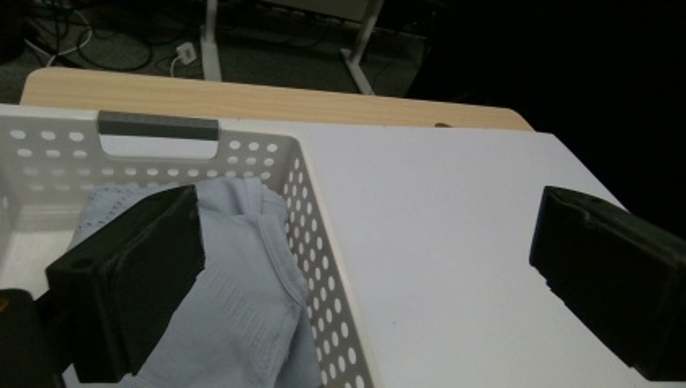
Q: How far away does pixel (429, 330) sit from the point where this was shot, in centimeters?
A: 30.6cm
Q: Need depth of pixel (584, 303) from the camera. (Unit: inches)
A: 3.0in
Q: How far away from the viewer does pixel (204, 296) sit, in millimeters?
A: 194mm
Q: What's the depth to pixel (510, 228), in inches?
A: 17.3in
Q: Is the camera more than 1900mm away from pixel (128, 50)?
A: no
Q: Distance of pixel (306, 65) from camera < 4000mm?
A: yes
